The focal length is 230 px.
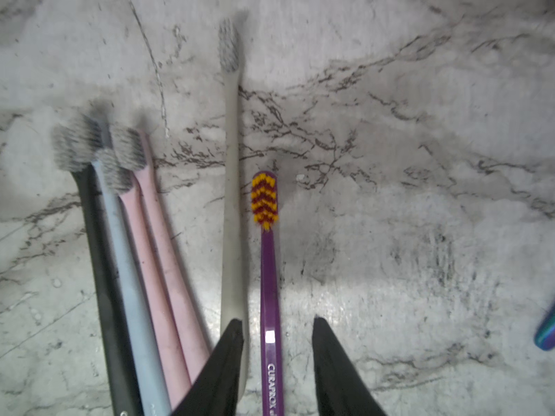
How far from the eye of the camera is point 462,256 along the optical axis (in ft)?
0.43

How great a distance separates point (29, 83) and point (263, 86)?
12.6cm

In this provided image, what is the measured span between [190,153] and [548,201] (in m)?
0.20

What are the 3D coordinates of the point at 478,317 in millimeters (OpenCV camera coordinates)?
(114, 58, 133)

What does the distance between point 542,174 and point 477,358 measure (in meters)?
0.10

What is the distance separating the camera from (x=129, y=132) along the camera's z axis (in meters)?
0.12

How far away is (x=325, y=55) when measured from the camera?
122 millimetres

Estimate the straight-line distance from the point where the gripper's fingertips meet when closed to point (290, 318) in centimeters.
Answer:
3.9

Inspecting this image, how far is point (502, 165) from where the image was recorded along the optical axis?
0.13 metres

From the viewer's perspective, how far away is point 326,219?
12.9 cm

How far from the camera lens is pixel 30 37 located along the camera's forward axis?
0.398ft

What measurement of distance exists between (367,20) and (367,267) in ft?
0.41

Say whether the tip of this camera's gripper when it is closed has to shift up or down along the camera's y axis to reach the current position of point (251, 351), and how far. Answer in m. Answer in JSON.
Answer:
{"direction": "down", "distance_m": 0.028}

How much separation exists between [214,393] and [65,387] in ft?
0.46

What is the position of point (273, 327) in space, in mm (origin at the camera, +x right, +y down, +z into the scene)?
(-3, 63, 133)

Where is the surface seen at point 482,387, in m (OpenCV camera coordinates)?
(0.119, 0.097, 0.137)

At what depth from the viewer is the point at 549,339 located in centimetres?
13.2

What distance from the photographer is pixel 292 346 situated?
0.443 feet

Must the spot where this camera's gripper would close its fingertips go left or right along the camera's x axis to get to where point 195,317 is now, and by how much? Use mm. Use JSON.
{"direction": "left", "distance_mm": 48}

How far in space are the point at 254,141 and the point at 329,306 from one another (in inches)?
3.76

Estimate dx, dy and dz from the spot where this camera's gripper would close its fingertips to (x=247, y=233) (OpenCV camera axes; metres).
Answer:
(-0.018, -0.035, 0.033)

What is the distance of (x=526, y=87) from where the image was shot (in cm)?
12.3
